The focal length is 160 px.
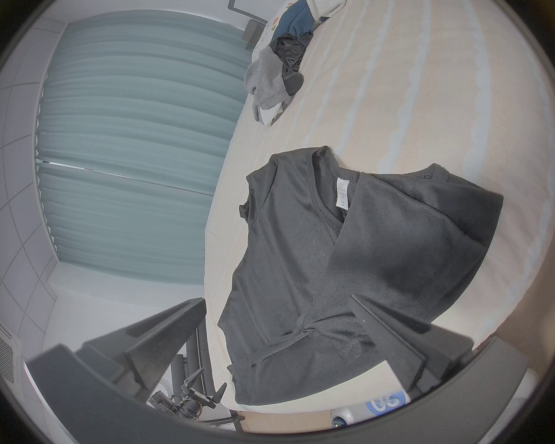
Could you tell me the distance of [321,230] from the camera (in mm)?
188

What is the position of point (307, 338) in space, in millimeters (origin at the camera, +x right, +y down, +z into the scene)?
(39, 147, 168)

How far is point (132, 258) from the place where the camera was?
163.7cm

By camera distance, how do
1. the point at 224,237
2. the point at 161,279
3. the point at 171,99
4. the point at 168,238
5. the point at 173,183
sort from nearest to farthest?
the point at 224,237 → the point at 171,99 → the point at 173,183 → the point at 168,238 → the point at 161,279

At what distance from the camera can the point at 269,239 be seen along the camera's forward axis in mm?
295

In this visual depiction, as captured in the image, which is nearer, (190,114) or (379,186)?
(379,186)

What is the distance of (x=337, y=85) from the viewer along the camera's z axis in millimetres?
197

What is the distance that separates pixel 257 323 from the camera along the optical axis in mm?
289

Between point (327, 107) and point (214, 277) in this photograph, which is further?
point (214, 277)

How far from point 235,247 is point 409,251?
1.511 ft

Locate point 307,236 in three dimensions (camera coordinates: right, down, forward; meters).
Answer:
(0.041, 0.020, 0.211)

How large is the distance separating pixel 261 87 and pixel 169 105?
4.635 ft

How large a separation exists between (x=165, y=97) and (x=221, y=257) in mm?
1541

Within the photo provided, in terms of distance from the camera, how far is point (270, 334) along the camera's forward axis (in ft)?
0.796

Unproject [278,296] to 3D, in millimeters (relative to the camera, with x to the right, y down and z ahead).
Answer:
(2, 123, 244)

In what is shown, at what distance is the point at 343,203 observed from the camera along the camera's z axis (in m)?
0.158

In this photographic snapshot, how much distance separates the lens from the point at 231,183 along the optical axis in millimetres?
744

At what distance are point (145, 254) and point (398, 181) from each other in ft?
8.303

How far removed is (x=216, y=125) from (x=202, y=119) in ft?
0.467

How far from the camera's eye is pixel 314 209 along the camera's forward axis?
0.203 meters

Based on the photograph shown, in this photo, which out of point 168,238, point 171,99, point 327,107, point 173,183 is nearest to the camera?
point 327,107

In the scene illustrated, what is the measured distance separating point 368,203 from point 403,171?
47 mm

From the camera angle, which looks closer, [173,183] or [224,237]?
[224,237]
